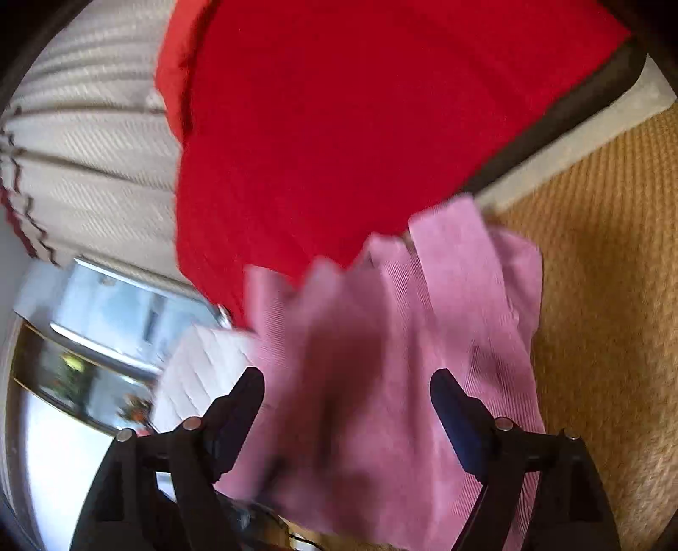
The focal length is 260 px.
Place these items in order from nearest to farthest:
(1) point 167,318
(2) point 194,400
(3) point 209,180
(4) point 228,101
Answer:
(4) point 228,101
(3) point 209,180
(2) point 194,400
(1) point 167,318

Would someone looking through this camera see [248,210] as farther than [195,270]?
No

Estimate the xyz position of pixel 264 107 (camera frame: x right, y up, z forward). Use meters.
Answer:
(-0.136, 0.332, 0.354)

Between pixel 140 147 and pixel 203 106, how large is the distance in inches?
21.54

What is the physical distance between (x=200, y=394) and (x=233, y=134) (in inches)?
33.22

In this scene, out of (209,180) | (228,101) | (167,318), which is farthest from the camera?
(167,318)

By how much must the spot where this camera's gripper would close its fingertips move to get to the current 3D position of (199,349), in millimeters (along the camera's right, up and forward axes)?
(-563, -170, 778)

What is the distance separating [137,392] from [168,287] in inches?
29.34

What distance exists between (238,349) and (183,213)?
0.469 meters

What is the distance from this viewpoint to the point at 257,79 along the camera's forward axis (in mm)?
316

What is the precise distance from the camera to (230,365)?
29.69 inches

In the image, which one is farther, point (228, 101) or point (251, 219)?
point (251, 219)

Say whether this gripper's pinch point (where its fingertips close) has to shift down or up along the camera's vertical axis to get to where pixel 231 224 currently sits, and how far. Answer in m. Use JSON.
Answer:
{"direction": "up", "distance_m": 0.219}

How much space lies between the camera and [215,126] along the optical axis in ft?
1.372

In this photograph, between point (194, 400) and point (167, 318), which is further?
point (167, 318)

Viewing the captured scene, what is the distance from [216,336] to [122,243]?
0.838 m

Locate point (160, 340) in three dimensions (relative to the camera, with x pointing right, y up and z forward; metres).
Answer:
(-0.995, -0.241, 1.167)

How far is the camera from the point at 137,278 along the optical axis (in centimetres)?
117.3

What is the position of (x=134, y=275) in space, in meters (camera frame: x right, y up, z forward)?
(-1.209, 0.123, 1.165)

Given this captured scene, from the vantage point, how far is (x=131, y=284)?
1146 mm

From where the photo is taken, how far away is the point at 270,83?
317 mm

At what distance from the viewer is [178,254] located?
92.0 centimetres

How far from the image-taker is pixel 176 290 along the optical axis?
1.285 meters

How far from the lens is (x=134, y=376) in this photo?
44.12 inches

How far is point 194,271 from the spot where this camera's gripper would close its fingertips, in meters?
0.992

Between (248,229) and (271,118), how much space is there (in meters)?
0.281
